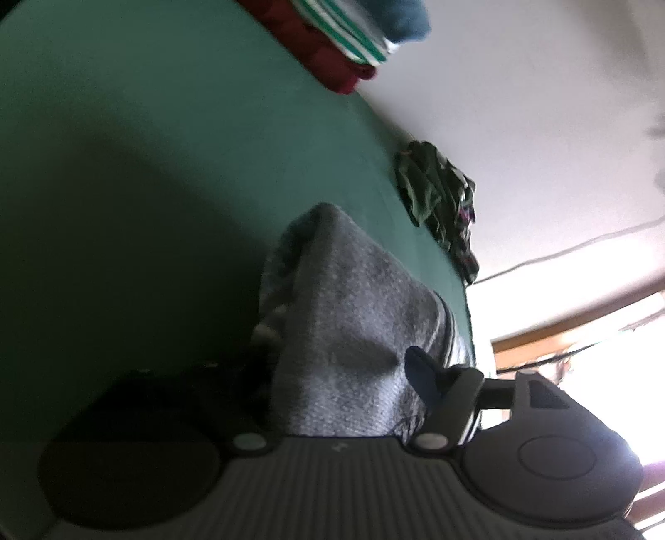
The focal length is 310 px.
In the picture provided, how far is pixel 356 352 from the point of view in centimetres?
11.6

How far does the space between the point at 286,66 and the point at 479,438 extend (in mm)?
408

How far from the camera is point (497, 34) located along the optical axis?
379 millimetres

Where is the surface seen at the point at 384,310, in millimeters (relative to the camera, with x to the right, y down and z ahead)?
(19, 16, 139)

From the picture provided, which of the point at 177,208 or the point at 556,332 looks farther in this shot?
the point at 556,332

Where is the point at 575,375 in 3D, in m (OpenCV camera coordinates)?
(1.760, 0.750, 1.761)

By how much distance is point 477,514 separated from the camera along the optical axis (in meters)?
0.04

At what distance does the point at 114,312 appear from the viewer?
0.351ft

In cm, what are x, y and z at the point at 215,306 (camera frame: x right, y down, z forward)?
(-6.7, 1.6, 15.4)

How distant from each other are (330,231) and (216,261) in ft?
0.24

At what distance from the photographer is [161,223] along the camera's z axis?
0.14m

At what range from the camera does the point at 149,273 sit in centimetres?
12.8

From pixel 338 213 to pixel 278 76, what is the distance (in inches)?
10.11

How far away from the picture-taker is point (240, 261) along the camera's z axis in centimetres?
17.9

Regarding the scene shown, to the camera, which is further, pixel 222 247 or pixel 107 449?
pixel 222 247

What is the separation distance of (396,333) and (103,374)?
5.19 inches

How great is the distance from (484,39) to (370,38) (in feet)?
0.85

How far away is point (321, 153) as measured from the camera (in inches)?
12.22

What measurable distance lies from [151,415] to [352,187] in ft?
1.03

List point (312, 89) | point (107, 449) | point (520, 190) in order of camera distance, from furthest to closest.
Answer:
point (520, 190), point (312, 89), point (107, 449)

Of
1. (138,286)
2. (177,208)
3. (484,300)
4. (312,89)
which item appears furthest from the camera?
(484,300)

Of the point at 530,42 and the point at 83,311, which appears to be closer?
the point at 83,311

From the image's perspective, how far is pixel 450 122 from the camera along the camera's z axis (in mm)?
560
